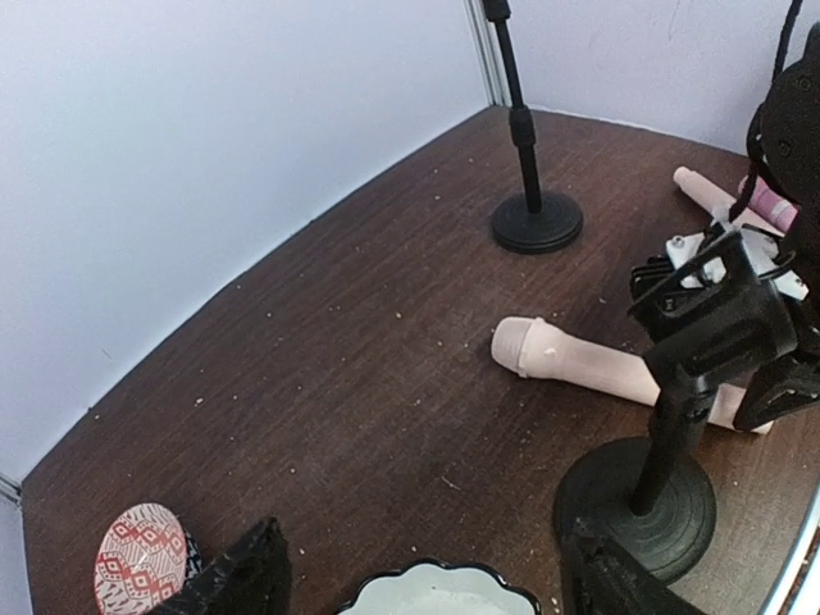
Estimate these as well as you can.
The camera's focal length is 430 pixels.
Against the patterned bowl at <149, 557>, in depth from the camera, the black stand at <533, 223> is farther.
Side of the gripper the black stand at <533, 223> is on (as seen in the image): right
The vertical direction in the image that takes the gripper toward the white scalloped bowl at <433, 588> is down.
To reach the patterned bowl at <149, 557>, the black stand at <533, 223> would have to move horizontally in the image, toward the left.
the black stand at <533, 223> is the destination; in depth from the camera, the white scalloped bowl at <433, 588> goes farther
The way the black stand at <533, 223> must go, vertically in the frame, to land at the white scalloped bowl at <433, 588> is down.
